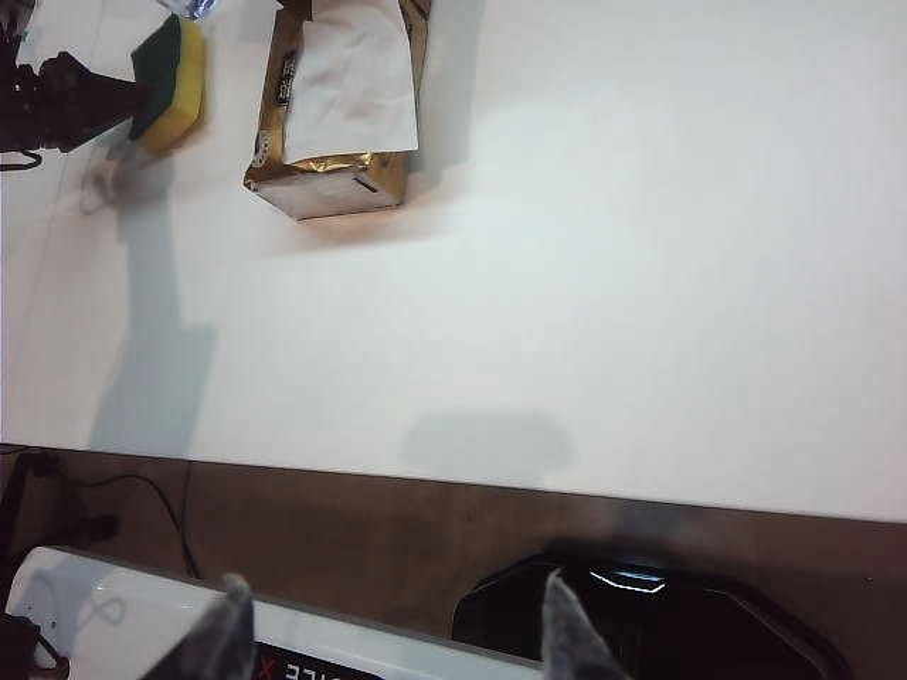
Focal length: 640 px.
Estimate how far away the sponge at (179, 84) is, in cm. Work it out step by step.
Physical size: about 6.2 cm
Endpoints: (137, 83), (205, 85)
Apparent size = sqrt((205 - 137)^2 + (85 - 83)^2) = 68 px
Depth = focal length * physical size / apparent size = 640 * 6.2 / 68 = 58.4 cm
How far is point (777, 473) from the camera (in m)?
0.28
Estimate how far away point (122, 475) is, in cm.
173.0
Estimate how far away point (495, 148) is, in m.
0.40
